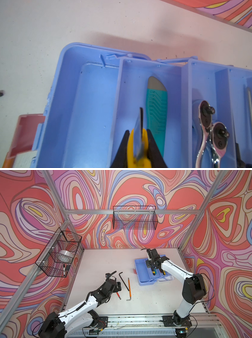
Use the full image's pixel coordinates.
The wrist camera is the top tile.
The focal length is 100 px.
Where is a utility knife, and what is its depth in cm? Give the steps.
Pixel: (157, 112)
Endpoints: (146, 116), (166, 116)
Span in pixels = 166 - 146 = 20 px
True span ≈ 3.0 cm
Depth = focal length · true span / span in pixels = 100 · 3.0 / 20 = 15.0 cm
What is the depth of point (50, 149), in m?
0.153
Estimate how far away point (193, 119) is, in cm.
12.0
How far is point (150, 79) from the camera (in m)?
0.158
